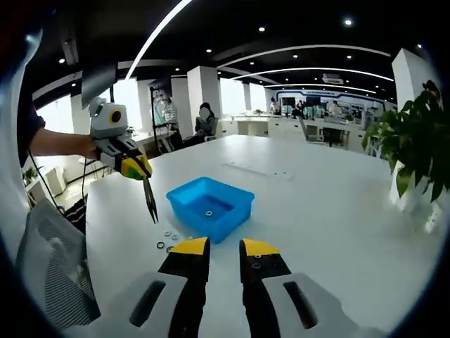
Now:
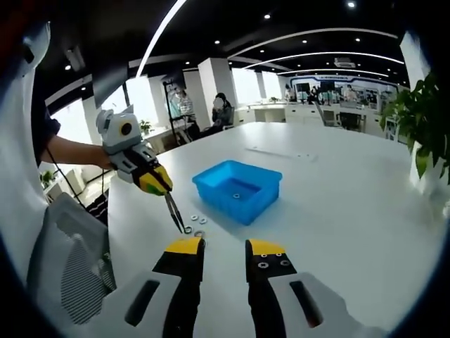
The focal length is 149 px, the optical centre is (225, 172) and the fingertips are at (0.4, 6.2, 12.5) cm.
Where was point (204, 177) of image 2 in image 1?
[178, 192]
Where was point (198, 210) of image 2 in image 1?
[171, 226]
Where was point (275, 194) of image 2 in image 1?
[246, 214]
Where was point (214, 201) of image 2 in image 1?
[187, 217]
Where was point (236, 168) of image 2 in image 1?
[211, 185]
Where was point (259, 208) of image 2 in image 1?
[230, 227]
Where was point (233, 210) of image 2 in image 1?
[205, 228]
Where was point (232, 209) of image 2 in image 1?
[203, 227]
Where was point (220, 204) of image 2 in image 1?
[192, 221]
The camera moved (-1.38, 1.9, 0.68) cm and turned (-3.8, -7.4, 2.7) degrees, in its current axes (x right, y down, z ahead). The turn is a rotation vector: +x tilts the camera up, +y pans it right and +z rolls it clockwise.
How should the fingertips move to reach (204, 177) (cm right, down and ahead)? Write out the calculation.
In image 1: (178, 192)
Lens distortion: small
With the camera's turn undone = (178, 192) rotated by (3.8, 7.4, -2.7) degrees = (199, 183)
Shift in y = 183 − 177 = 6 px, too small to triangulate
Depth ≈ 35.2 cm
Right of the camera ≈ -5.1 cm
Down from the camera ≈ 1.1 cm
From the fingertips = (right, down, depth) − fingertips = (-5.1, 1.1, 35.2) − (0.4, 6.2, 12.5) = (-5.5, -5.1, 22.7) cm
Would closing now pinch that exact spot? no
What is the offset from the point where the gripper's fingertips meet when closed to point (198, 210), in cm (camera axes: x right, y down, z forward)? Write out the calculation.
In image 1: (171, 226)
Lens distortion: small
With the camera's turn undone = (171, 226) rotated by (3.8, 7.4, -2.7) degrees = (195, 215)
Shift in y = 215 − 210 = 5 px, too small to triangulate
Depth ≈ 30.7 cm
Right of the camera ≈ -5.8 cm
Down from the camera ≈ 8.2 cm
From the fingertips = (right, down, depth) − fingertips = (-5.8, 8.2, 30.7) − (0.4, 6.2, 12.5) = (-6.2, 2.0, 18.2) cm
Would closing now pinch that exact spot? no
